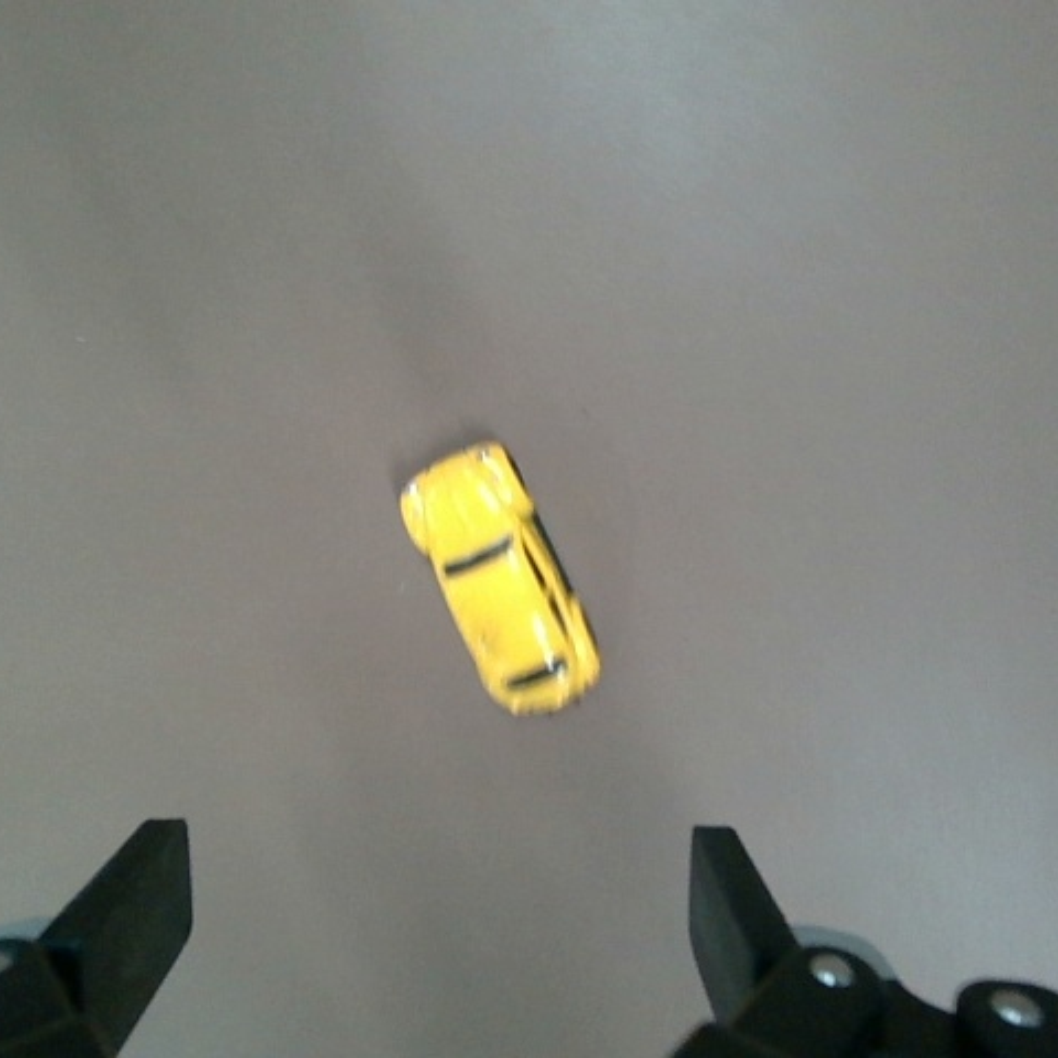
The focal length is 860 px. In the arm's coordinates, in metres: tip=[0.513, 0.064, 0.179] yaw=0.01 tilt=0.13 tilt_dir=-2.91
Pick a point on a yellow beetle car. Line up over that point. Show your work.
Yellow beetle car: pixel (466, 508)
Where the gripper would land: (520, 640)
Gap right in the picture ≈ -0.020 m
Gap up in the picture ≈ 0.047 m
Picture right, in the arm's axes = (cos(yaw), sin(yaw)) = (cos(0.01), sin(0.01)) = (1.000, 0.010)
Picture up, in the arm's axes = (-sin(yaw), cos(yaw)) = (-0.010, 1.000)
Move = gap right × picture right + gap up × picture up = -0.020 × (1.000, 0.010) + 0.047 × (-0.010, 1.000) = (-0.020, 0.047) m
New position = tip + move = (0.513, 0.064) + (-0.020, 0.047) = (0.493, 0.111) m
Distance to move = √((-0.020)² + 0.047²) = 0.051 m
Lined up to begin with (within 0.02 m)? 0.051 ≥ 0.02, so no
